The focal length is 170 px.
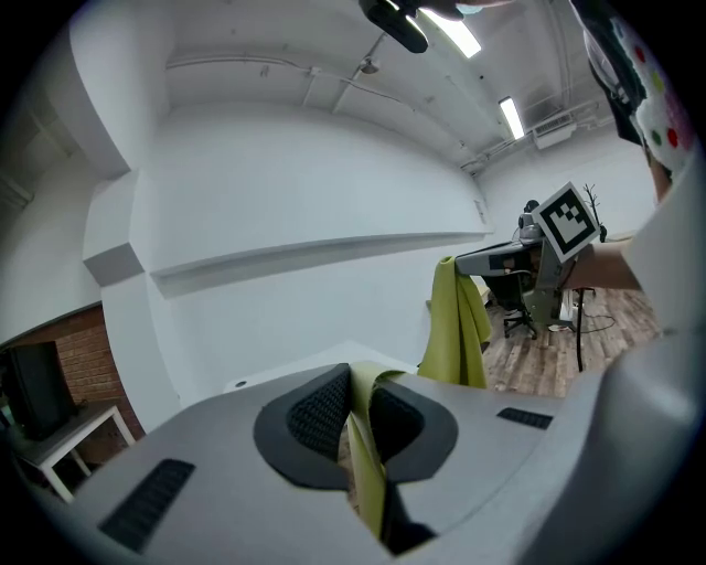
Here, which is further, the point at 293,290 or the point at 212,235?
the point at 293,290

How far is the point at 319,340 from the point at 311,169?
132.8cm

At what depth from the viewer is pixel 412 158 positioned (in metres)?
1.864

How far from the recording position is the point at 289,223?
1.016m

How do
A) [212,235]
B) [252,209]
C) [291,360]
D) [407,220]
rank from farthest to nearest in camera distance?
1. [407,220]
2. [291,360]
3. [252,209]
4. [212,235]

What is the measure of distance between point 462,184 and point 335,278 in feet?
10.632

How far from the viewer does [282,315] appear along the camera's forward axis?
1083mm

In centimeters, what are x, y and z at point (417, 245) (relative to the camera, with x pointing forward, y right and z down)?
(180.1, 76.8, -43.3)

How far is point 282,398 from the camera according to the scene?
6.4 cm

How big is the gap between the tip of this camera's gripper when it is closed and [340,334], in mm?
1201

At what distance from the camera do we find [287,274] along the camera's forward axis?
3.703ft

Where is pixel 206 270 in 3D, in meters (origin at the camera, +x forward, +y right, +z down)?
(0.882, -0.936, -0.080)

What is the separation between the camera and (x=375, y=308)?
1429 mm

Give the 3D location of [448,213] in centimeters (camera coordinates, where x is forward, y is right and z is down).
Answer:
(203.9, 137.7, -98.3)

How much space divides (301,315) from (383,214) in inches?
43.18

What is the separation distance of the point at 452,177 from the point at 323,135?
2.452m

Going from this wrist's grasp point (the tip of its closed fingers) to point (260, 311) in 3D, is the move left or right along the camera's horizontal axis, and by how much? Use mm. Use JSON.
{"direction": "left", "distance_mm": 606}

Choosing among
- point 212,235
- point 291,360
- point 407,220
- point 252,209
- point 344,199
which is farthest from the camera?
point 407,220

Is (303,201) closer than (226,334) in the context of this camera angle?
No

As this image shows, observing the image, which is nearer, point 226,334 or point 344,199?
point 226,334

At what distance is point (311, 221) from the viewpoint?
42.90 inches

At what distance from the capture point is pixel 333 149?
1.277m

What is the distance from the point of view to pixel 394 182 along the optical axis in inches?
62.09

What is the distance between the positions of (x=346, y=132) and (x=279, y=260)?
1.526 metres

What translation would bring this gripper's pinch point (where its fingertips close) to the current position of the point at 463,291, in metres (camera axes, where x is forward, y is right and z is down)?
(0.101, 0.154, -0.041)

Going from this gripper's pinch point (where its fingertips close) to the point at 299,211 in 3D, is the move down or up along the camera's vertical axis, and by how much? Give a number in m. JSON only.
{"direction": "up", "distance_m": 0.547}

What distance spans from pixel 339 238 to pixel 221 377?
126.8 centimetres
